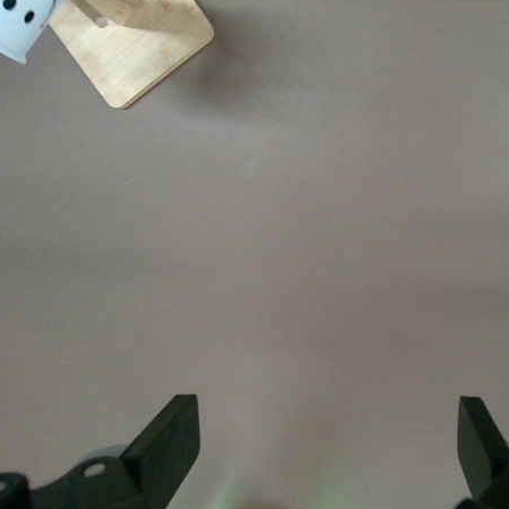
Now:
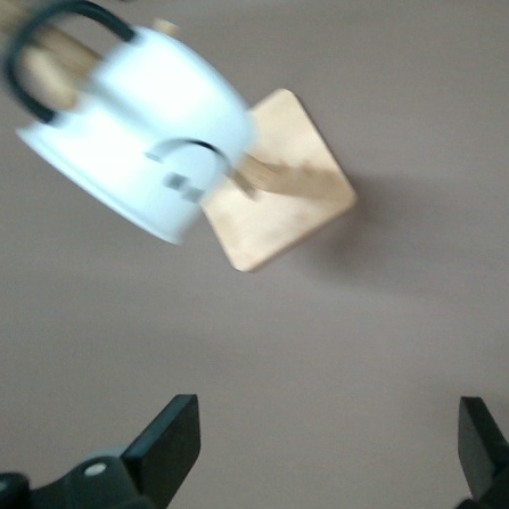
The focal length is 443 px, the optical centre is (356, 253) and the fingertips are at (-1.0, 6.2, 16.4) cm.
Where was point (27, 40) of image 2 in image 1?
out of view
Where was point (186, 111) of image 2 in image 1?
out of view
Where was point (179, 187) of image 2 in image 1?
[16, 9]
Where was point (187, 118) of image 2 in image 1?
out of view
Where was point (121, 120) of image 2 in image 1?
out of view
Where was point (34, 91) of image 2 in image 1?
out of view
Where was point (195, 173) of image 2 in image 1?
out of view
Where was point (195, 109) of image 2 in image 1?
out of view
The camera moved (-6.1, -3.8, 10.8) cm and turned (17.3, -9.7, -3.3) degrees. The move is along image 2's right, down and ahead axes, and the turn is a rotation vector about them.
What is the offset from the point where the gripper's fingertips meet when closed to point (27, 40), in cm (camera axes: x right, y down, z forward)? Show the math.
Same point in image 1: out of view, so can't triangulate
Estimated depth ≈ 20.3 cm
Right of the camera ≈ -15.2 cm
Down from the camera ≈ -9.9 cm
Offset = (right, down, depth) - fingertips = (-15.2, -9.9, 20.3) - (-1.0, 6.2, 16.4) = (-14.2, -16.1, 3.9) cm
Between the fingers? no
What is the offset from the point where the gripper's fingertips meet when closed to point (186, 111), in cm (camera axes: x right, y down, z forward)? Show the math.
Same point in image 1: out of view, so can't triangulate
Estimated depth ≈ 22.7 cm
Right of the camera = (x - centre x) × depth / focal length = (186 - 356) × 22.7 / 443 = -8.7 cm
Down from the camera = (y - centre y) × depth / focal length = (111 - 253) × 22.7 / 443 = -7.3 cm
Offset = (right, down, depth) - fingertips = (-8.7, -7.3, 22.7) - (-1.0, 6.2, 16.4) = (-7.7, -13.5, 6.3) cm
Between the fingers? no
